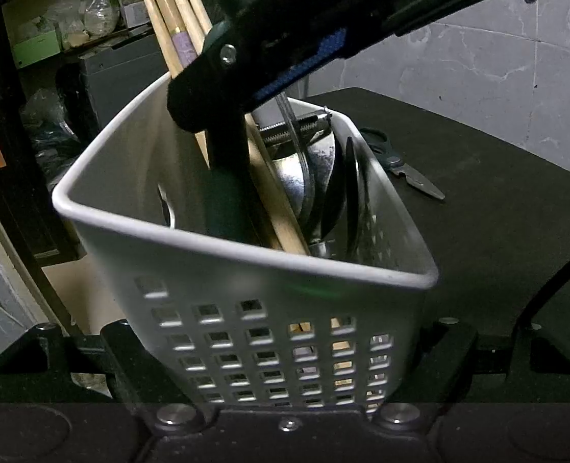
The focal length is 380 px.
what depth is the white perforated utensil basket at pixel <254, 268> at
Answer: 7.4 centimetres or so.
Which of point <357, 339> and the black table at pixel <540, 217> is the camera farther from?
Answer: The black table at pixel <540, 217> lies farther out.
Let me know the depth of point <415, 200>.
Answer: About 36.0 centimetres.
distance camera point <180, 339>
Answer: The depth is 8.7 centimetres.
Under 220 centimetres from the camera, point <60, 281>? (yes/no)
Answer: Yes
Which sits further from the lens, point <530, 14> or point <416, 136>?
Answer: Point <416, 136> is the more distant one.
